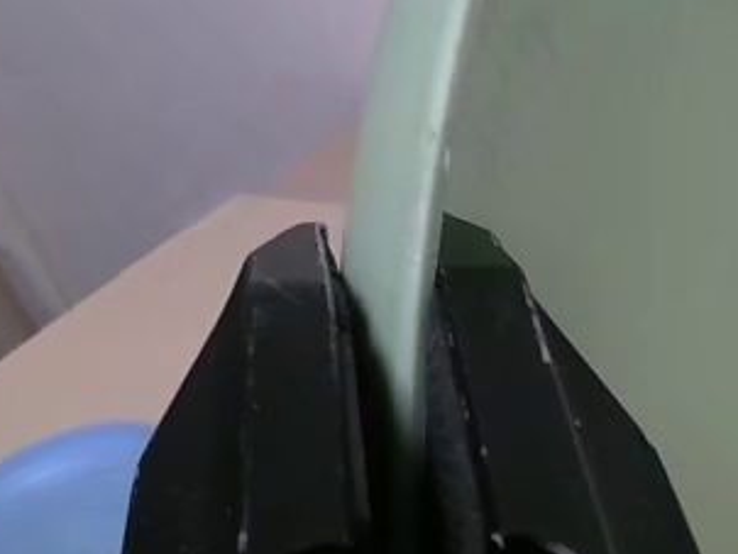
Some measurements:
Q: The green plate at (x=714, y=142) and point (x=64, y=335): distance in mm? Tell me briefly.
A: My estimate is 672 mm.
Q: Which is nearest the camera out of point (x=648, y=18) and point (x=287, y=406)? Tell me briefly.
A: Point (x=287, y=406) is in front.
Q: the depth at the green plate at (x=714, y=142) in mm? Tell me briefly.
A: Estimated at 160 mm.
Q: Quick one: depth of point (x=438, y=450) in mm? Tell me briefly.
A: Somewhere near 69 mm.
Q: Work out how far point (x=64, y=335) is from the camera's viewpoint. Use mm. Tell me briefly.
A: Maybe 758 mm.
Q: Tell me the distance from the viewpoint to point (x=172, y=252). Use mm. Tell me briefly.
A: Depth: 804 mm.
Q: At what distance from the camera does point (x=577, y=103) appear in mm? Tell me briefly.
A: It's roughly 128 mm from the lens.
Q: Give me the depth of point (x=651, y=45). Use mm. Tell me briefly.
A: 142 mm, roughly.
